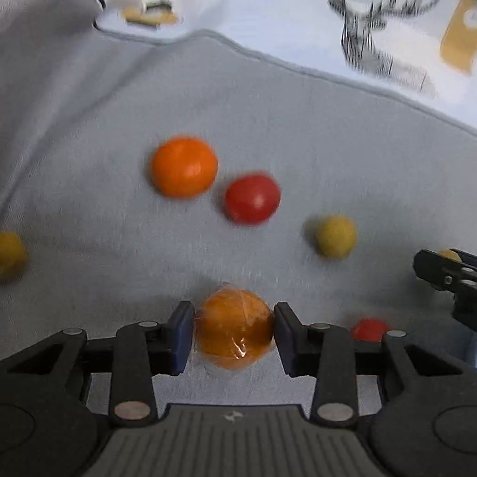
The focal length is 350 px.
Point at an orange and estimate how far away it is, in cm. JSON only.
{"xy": [233, 329], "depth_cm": 13.8}
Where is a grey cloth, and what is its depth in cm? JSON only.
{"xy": [338, 139], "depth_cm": 26.0}
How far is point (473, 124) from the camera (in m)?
0.324
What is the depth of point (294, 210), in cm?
22.4
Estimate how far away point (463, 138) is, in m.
0.306
